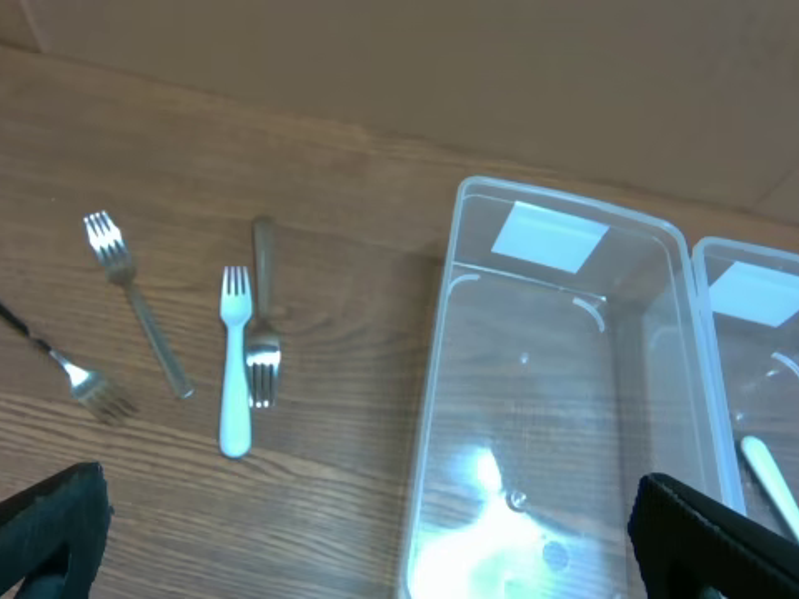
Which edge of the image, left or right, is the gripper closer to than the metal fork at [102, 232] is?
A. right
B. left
A

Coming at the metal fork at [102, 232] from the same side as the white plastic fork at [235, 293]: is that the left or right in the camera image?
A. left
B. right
B

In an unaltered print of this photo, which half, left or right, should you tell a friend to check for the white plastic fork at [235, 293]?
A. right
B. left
B

